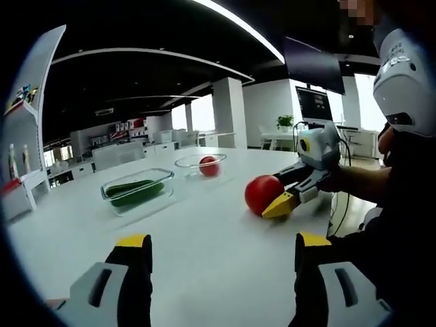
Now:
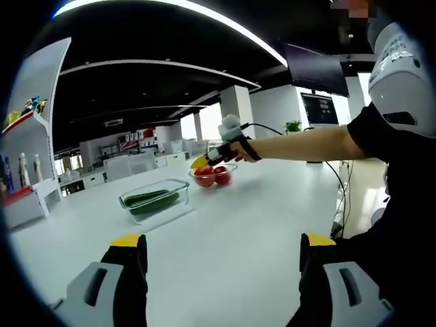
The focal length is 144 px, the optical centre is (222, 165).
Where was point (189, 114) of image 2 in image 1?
[181, 105]
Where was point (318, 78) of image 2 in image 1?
[315, 74]
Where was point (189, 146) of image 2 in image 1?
[179, 137]
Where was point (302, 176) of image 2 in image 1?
hidden
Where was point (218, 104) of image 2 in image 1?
[210, 95]
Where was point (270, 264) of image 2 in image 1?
[261, 266]
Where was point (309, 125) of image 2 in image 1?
[302, 118]
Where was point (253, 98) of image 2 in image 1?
[246, 91]
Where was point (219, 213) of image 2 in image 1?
[205, 206]
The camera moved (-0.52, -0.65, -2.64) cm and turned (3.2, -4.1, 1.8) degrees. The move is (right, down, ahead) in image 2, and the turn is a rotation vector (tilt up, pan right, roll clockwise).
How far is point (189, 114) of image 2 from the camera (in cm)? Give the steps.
Match in image 1: (181, 105)
Lens distortion: too large to triangulate
Estimated depth ≈ 582.0 cm
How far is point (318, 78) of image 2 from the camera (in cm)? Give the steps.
Match in image 1: (315, 74)
Lens distortion: too large to triangulate
Estimated depth ≈ 65.4 cm
